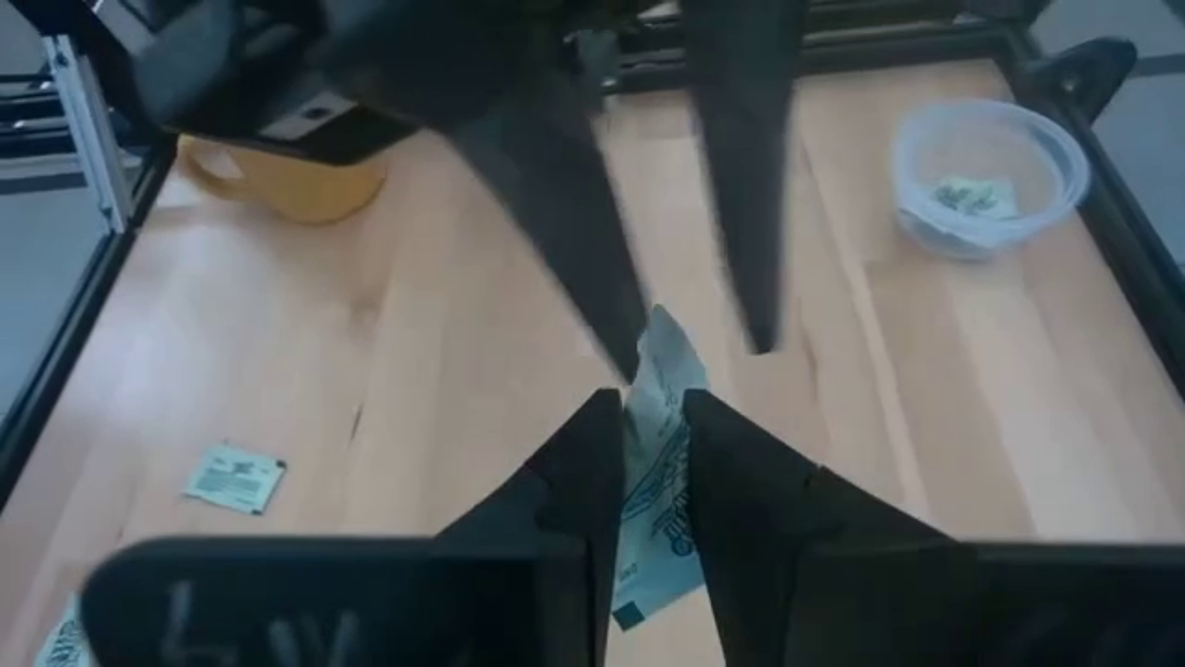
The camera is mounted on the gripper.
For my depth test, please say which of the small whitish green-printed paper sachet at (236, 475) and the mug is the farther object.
mug
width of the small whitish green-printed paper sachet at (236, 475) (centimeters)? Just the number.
3.4
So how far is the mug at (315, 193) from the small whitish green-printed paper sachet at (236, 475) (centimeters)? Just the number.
20.9
